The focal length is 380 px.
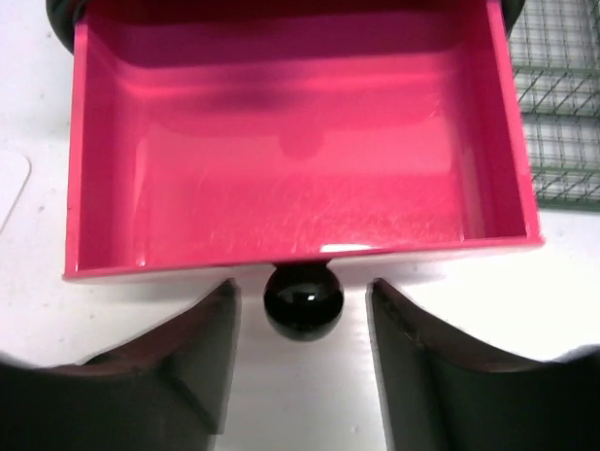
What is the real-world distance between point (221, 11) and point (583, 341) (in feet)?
0.827

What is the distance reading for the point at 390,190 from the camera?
0.532 ft

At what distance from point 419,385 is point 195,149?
13.7 cm

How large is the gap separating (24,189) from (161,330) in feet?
0.735

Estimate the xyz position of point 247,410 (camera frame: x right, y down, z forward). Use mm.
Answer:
(-28, 99, 204)

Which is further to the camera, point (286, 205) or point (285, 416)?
point (285, 416)

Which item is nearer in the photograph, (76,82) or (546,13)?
(76,82)

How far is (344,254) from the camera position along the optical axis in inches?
4.95

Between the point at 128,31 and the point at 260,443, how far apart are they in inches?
8.33

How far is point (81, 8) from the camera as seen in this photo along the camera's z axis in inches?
6.12

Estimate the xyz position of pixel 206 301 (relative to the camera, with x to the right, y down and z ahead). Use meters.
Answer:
(-0.029, 0.023, 0.117)

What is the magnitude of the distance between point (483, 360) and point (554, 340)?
176mm

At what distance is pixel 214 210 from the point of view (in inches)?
6.56

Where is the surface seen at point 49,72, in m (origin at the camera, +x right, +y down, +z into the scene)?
(-0.186, -0.113, 0.284)

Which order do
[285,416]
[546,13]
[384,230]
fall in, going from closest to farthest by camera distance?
1. [384,230]
2. [285,416]
3. [546,13]

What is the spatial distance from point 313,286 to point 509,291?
141 mm

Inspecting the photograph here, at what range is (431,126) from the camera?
16.6 centimetres

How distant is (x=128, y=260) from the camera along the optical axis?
0.160 m

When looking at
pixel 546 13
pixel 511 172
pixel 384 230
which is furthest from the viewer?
pixel 546 13

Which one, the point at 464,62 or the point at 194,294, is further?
the point at 194,294

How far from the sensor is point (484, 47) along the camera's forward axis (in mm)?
151

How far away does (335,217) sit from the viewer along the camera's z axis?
16.2cm

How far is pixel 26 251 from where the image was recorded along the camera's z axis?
0.788 ft
